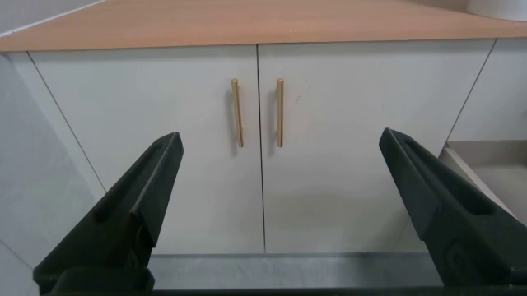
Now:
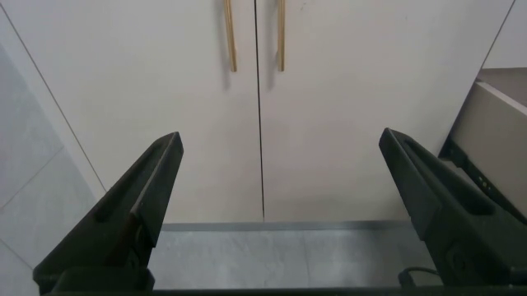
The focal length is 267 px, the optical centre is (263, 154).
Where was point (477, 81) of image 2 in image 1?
[445, 147]
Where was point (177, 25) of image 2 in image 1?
[193, 111]
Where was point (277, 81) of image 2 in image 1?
[277, 151]
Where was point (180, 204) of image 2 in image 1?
[192, 239]
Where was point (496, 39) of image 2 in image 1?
[459, 118]
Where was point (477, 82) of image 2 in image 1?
[445, 148]
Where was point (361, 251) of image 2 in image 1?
[351, 276]
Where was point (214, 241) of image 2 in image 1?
[220, 267]
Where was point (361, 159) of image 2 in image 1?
[349, 205]
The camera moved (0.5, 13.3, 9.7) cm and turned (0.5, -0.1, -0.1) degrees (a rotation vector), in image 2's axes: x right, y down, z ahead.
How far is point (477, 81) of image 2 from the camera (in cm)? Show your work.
Match in image 1: (445, 147)
Lens distortion: too large to triangulate
Depth by eye ≈ 50.8 cm
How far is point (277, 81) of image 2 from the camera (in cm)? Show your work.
Match in image 1: (277, 151)
Lens distortion: small
Without the rotation = (277, 151) rotated by (-0.5, 0.1, 0.1) degrees = (277, 153)
Disparity in y = 153 − 81 = 72 px
Pixels from centre = 153 − 154 = -1 px
Depth = (focal length × move down − pixels from centre × move ahead) / disparity = (267 × 13.3 − (-1) × 9.7) / 72 = (3551.1 − (-9.7)) / 72 = 3560.8 / 72 = 49.5 cm
